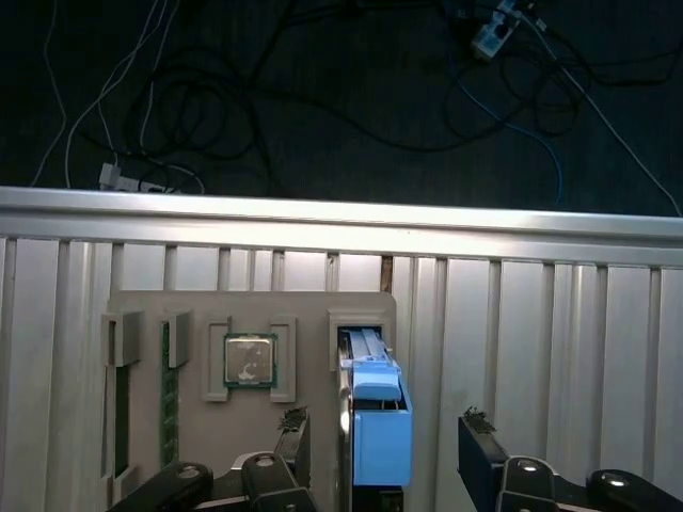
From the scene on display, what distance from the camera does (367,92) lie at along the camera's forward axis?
1.136 m

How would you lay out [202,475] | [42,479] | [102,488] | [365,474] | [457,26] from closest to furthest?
[202,475] < [365,474] < [102,488] < [42,479] < [457,26]

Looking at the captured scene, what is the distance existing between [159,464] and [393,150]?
0.997 m

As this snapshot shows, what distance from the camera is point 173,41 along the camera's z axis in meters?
1.152

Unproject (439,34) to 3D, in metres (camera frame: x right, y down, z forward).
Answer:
(0.265, -0.614, 1.134)

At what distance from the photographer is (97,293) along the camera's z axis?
0.308 meters

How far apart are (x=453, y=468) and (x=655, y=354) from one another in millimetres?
173

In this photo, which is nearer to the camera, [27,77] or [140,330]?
[140,330]

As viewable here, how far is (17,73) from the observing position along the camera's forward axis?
117.6cm

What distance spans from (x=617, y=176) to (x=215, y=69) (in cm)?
113.4

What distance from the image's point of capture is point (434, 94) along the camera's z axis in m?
1.136

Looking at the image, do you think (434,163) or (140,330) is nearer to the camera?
(140,330)

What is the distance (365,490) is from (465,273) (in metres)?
0.193

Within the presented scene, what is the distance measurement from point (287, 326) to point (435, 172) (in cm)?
93.7

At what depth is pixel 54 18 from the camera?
1.174m

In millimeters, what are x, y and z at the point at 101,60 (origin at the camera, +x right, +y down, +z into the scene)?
(-668, -561, 1164)

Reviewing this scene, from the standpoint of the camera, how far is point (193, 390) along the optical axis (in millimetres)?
301

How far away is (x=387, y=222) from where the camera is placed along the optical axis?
0.310 meters

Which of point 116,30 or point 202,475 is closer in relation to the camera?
point 202,475

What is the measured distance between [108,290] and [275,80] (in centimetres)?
97.7

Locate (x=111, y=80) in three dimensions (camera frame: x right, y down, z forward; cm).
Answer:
(-63.9, -50.3, 116.1)

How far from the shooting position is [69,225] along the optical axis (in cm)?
31.0

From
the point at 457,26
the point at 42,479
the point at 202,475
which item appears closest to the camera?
the point at 202,475
